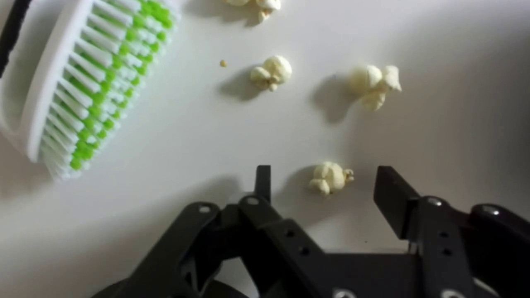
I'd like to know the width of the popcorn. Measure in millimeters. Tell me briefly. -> Something like 19 mm.
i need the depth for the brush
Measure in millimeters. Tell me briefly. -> 128 mm or so.
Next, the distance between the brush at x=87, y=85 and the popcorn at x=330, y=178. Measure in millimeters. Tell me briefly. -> About 126 mm apart.
